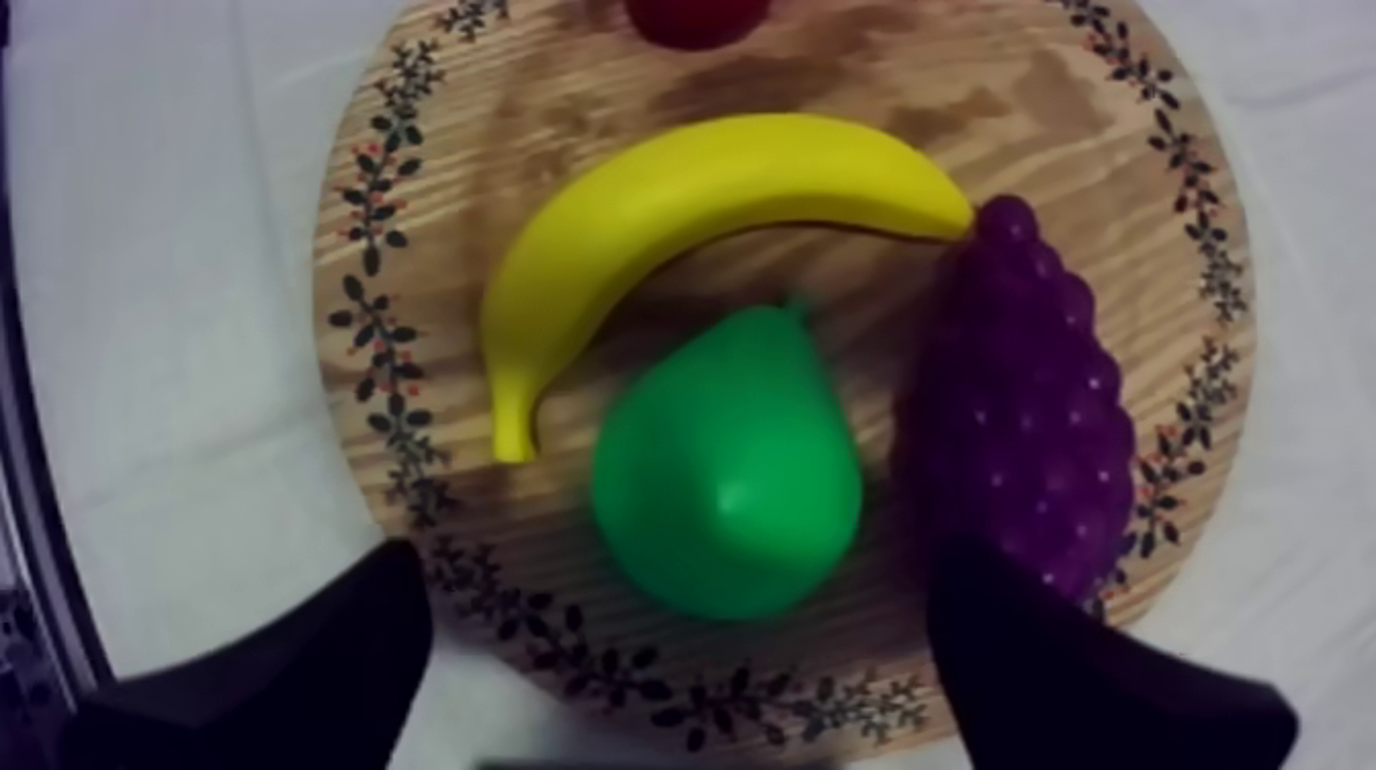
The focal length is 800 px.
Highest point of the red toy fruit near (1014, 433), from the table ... 5 cm
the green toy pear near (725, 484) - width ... 6 cm
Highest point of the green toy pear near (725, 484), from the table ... 6 cm
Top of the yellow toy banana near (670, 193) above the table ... 3 cm
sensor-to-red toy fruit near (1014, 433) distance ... 18 cm
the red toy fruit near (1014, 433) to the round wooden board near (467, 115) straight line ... 18 cm
